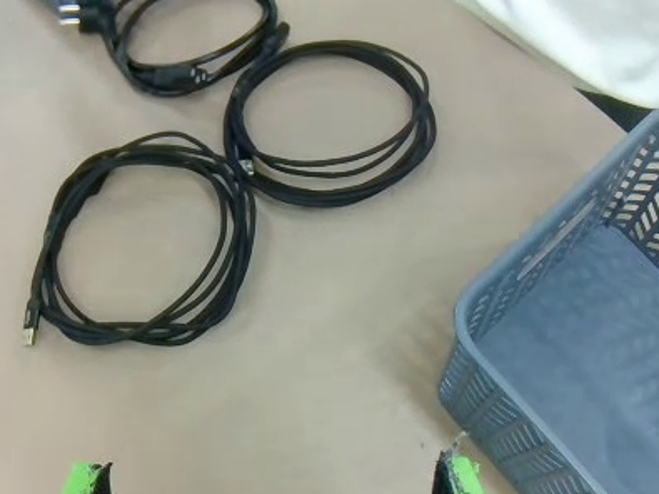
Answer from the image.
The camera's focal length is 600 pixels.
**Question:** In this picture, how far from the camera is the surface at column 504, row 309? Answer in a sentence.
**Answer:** The depth of the surface at column 504, row 309 is 38.9 centimeters.

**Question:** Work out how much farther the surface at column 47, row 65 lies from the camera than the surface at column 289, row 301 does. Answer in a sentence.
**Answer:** In this image, the surface at column 47, row 65 is behind the surface at column 289, row 301 by roughly 11.1 centimeters.

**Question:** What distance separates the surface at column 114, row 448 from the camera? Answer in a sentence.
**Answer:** Looking through the camera, the surface at column 114, row 448 is about 36.8 centimeters away.

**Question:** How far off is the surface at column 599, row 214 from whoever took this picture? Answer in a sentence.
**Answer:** The distance between the lens and the surface at column 599, row 214 is 40.6 centimeters.

